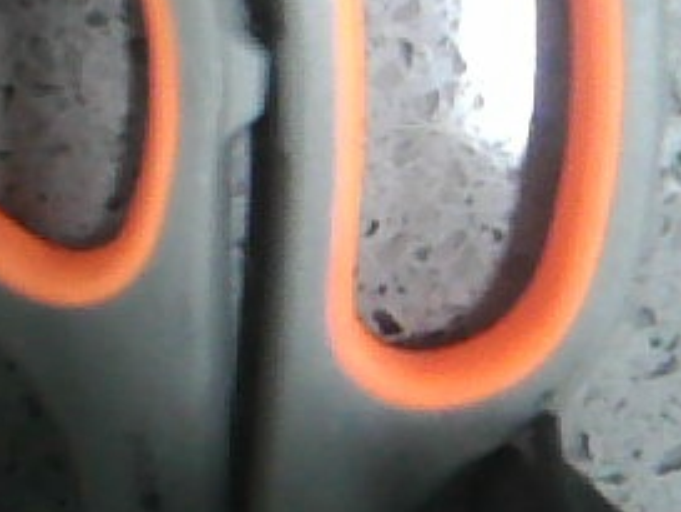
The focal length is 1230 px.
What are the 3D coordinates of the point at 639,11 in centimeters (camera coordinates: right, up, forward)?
(2.6, 2.2, 11.0)

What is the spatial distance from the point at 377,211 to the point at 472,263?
0.035 feet

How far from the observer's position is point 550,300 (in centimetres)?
11.7

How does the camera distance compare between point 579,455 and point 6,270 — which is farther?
point 579,455

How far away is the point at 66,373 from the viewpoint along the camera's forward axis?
0.11m

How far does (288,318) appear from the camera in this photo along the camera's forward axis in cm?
11.3

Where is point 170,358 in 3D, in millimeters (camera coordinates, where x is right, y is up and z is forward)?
(-16, -9, 113)

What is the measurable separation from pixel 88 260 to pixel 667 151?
0.06 metres

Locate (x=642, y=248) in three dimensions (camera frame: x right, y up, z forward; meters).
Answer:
(0.028, 0.001, 0.117)

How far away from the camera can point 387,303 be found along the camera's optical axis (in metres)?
0.12

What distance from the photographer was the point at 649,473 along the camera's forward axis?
0.13 m

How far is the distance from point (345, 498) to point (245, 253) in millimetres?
25

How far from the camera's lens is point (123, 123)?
0.12 m

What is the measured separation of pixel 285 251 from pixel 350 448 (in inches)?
0.76

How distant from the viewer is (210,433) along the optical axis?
0.12 m

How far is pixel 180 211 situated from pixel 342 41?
0.068 ft

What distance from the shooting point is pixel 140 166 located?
117 mm

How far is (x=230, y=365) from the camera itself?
0.380ft
